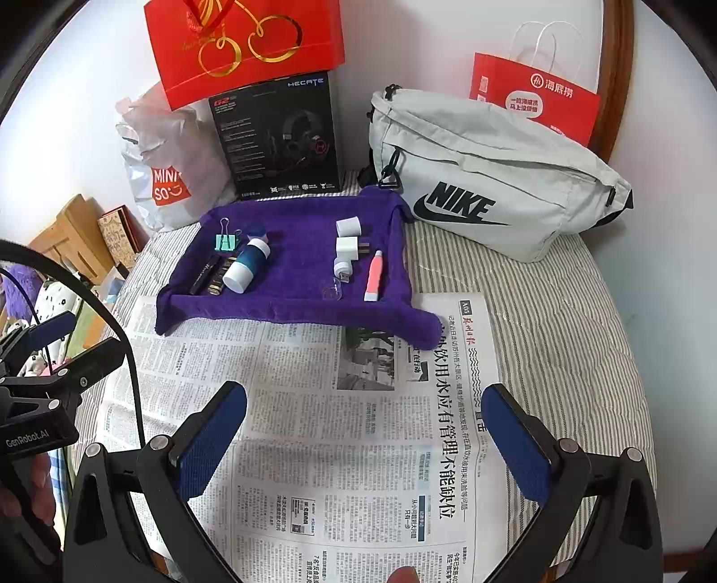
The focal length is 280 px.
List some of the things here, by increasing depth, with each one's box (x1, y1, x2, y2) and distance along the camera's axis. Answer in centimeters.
- newspaper: [98, 294, 507, 583]; 23.2 cm
- white Nike bag: [369, 86, 632, 262]; 30.8 cm
- white plastic bag: [116, 84, 235, 232]; 34.9 cm
- black headset box: [209, 72, 343, 199]; 38.9 cm
- green binder clip: [215, 217, 242, 252]; 40.2 cm
- purple cloth tray: [155, 187, 441, 350]; 41.4 cm

